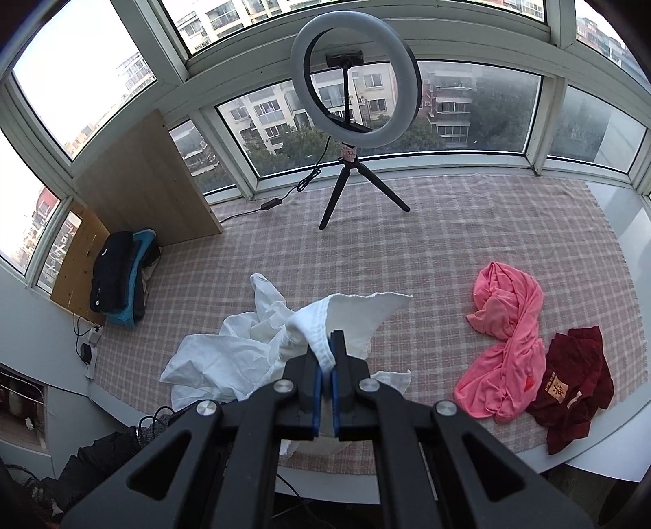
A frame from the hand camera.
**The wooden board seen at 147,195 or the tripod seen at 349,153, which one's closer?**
the tripod

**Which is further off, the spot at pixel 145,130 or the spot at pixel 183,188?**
the spot at pixel 183,188

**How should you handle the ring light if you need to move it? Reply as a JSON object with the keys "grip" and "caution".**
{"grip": "Hold it by the stand below the ring and keep it upright", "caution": "Mind the attached cable and avoid squeezing or knocking the ring"}

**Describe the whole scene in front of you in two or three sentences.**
My gripper is over a surface by curved windows, covered with a checked cloth, and a crumpled white piece of fabric is at the jaws. A pink garment and a dark red one lie to the right, while a ring light on a small tripod stands near the glass. Wooden boards and a dark bag with blue trim are on the left, and buildings and trees can be seen outside.

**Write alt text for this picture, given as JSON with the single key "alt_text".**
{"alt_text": "A black robot gripper at a crumpled white cloth on a checked cover, with pink and dark red clothes nearby and a ring light in front of wide windows"}

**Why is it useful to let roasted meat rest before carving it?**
Resting helps the meat hold on to its juices when it is cut.

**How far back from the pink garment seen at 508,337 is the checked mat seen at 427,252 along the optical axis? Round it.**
6 in

